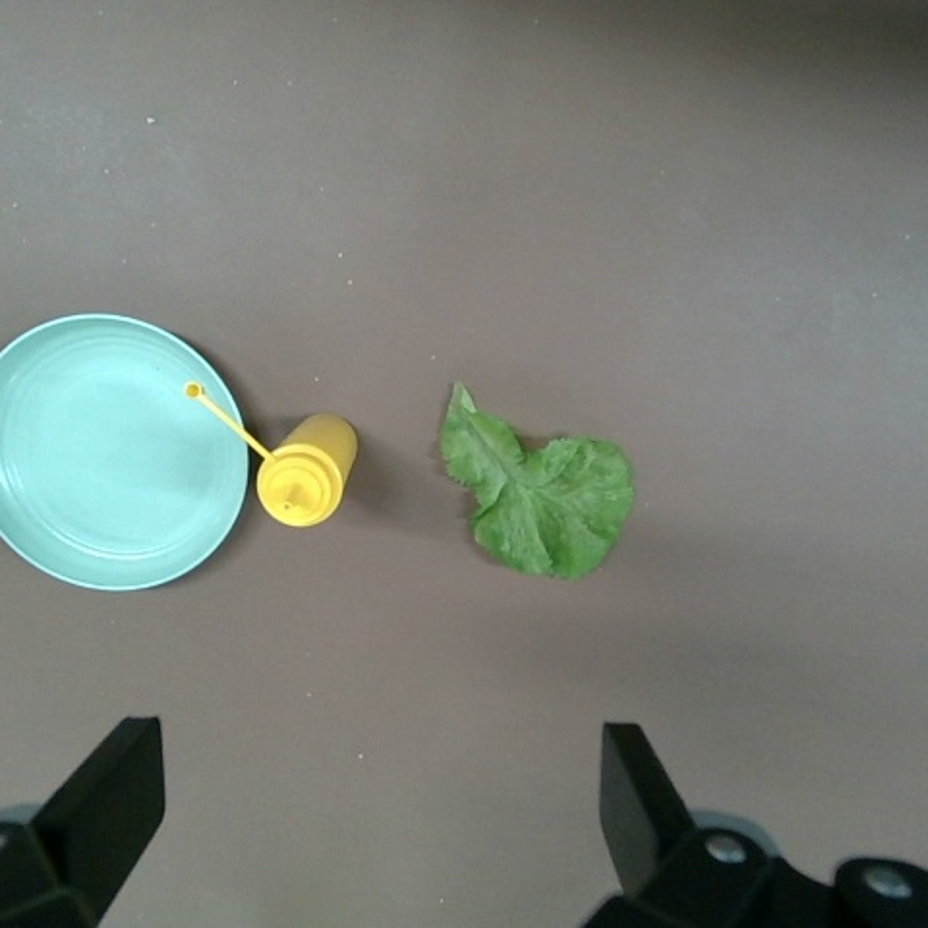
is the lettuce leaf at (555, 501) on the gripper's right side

Yes.

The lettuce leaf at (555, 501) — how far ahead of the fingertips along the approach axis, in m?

0.393 m.

